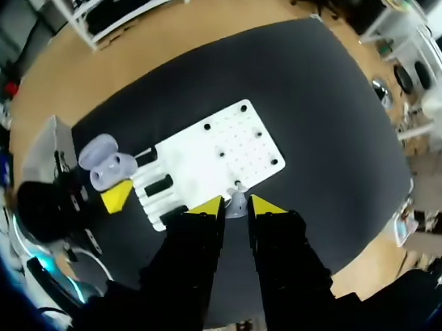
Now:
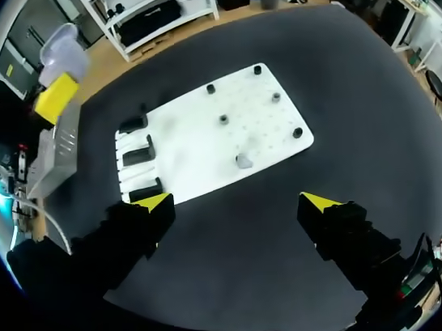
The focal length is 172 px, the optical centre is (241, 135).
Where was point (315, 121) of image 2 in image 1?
[288, 149]
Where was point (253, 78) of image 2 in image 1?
[240, 115]
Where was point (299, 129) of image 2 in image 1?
[276, 160]
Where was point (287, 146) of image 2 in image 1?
[267, 171]
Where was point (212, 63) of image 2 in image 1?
[203, 96]
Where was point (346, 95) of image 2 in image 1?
[312, 126]
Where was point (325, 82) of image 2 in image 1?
[297, 116]
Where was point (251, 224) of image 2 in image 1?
[247, 222]
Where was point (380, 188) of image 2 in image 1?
[331, 194]
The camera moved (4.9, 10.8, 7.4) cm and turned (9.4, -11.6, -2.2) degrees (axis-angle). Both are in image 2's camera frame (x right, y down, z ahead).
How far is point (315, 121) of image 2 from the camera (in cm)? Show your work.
Match in image 1: (288, 149)
Lens distortion: too large to triangulate
Depth by eye: about 22.8 cm
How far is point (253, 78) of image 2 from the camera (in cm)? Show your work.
Match in image 1: (240, 115)
Lens distortion: small
Corrected for the turn = (240, 115) rotated by (-9.4, 11.6, 2.2) degrees = (275, 144)
Disparity in y = 144 - 78 = 66 px
Pixels from centre = 144 - 135 = 9 px
Depth = (focal length * move down - pixels from centre * move ahead) / disparity = (172 * 10.8 - 9 * 7.4) / 66 = (1857.6 - 66.6) / 66 = 1791 / 66 = 27.1 cm
